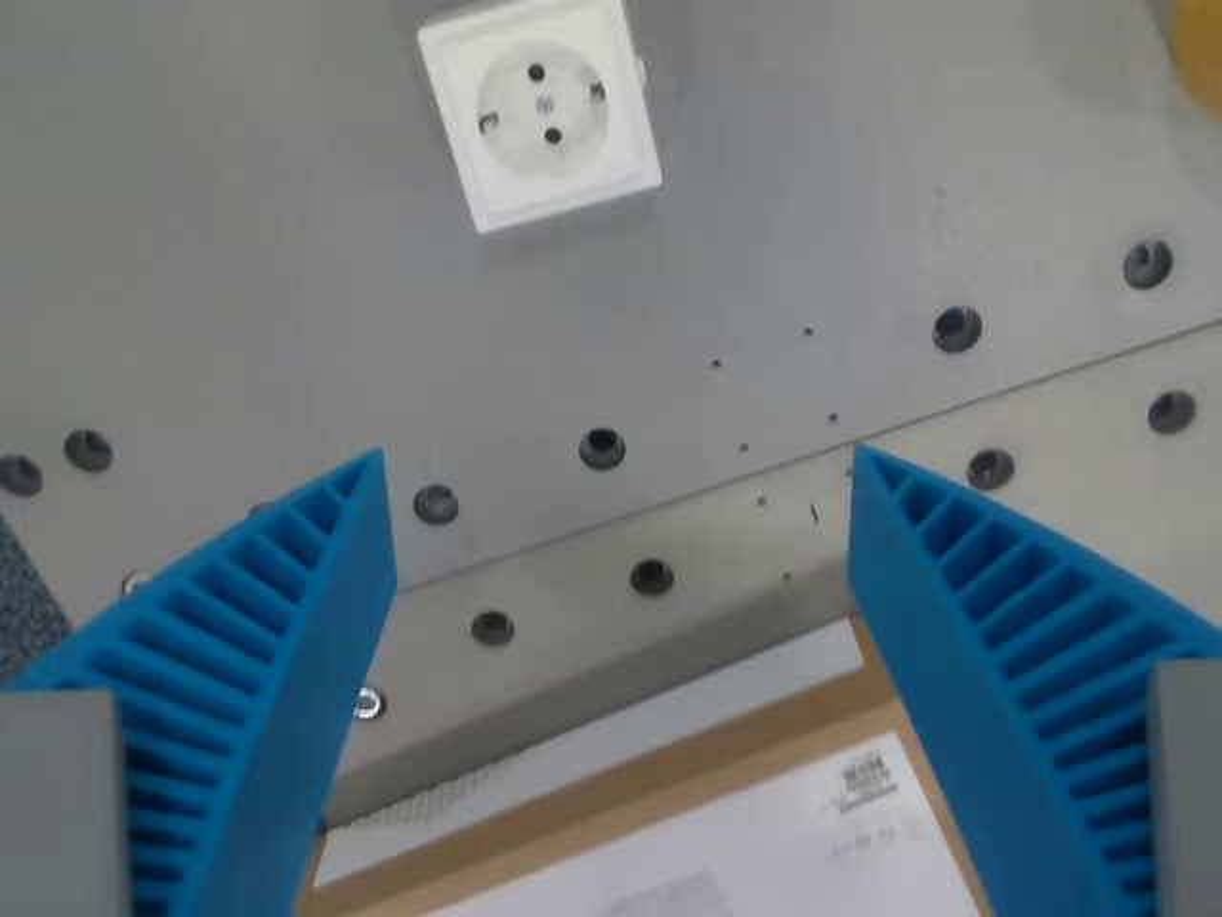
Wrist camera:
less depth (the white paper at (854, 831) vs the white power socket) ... The white power socket.
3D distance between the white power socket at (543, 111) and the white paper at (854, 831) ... 11.3 inches.
